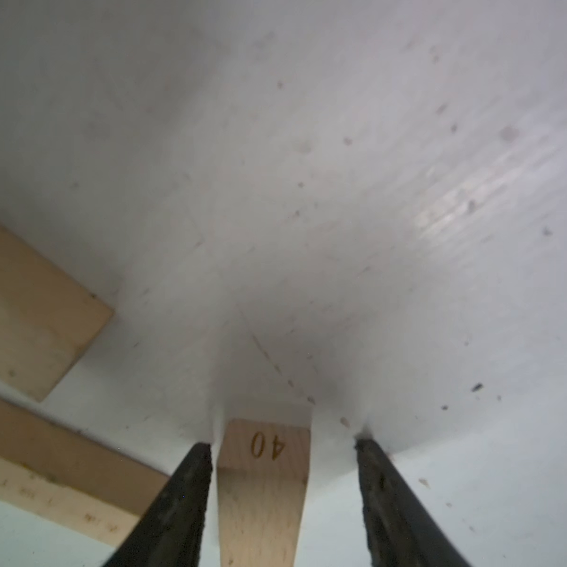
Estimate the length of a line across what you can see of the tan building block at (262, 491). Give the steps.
Real size ≈ 2.4 cm
Edges: (217, 491), (306, 491)
Apparent size = 306 - 217 = 89 px
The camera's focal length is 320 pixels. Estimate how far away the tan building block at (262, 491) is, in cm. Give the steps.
Depth = focal length · real size / apparent size = 320 · 2.4 / 89 = 8.6 cm
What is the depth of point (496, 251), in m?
0.062
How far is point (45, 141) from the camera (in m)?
0.062
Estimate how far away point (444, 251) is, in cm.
6.3
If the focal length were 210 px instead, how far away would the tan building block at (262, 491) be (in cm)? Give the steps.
Depth = focal length · real size / apparent size = 210 · 2.4 / 89 = 5.7 cm
